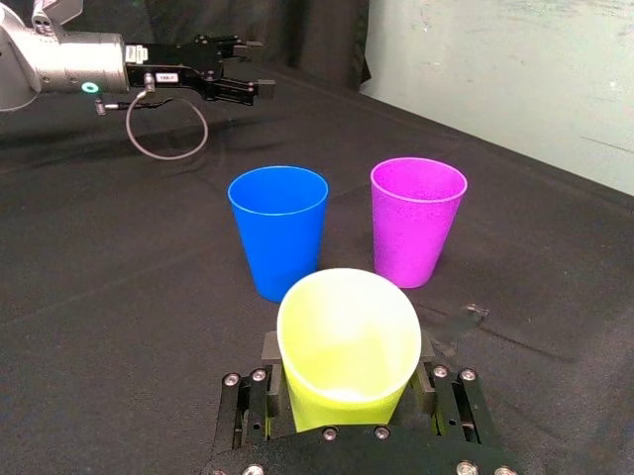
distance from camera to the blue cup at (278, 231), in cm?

Approx. 23.0 cm.

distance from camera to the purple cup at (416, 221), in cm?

Approx. 24.7 cm.

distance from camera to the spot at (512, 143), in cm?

Approx. 76.7 cm.

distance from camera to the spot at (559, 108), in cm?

Approx. 67.4 cm.

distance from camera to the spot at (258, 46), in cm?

Approx. 45.5 cm.

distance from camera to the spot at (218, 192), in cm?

Approx. 40.7 cm.

